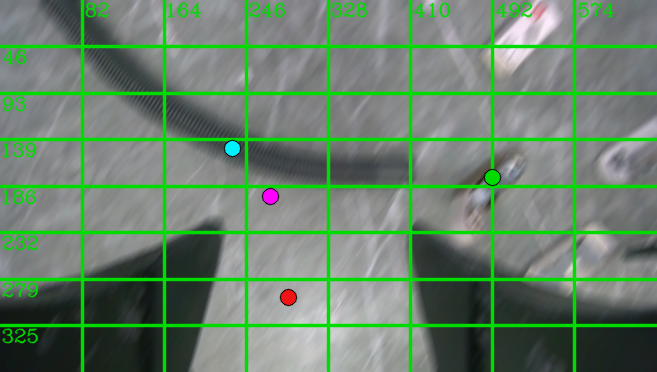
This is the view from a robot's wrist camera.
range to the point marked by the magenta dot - 0.313 metres
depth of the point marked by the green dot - 0.290 metres
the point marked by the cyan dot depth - 0.289 metres
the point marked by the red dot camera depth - 0.321 metres
